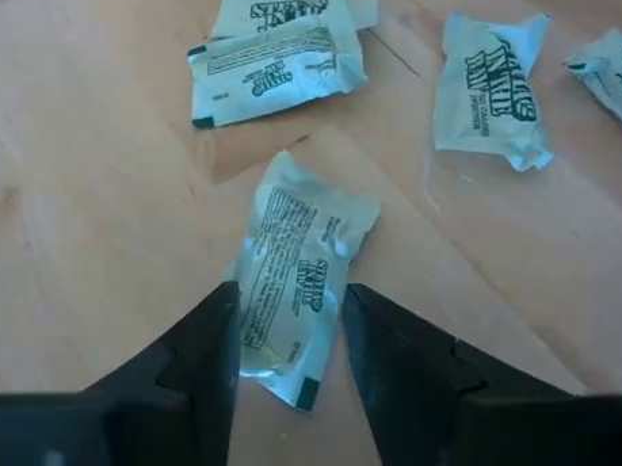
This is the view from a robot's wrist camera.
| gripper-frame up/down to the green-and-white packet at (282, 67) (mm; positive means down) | -55 |
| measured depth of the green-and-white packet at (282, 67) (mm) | 134 |
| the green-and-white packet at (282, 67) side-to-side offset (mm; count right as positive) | -2 |
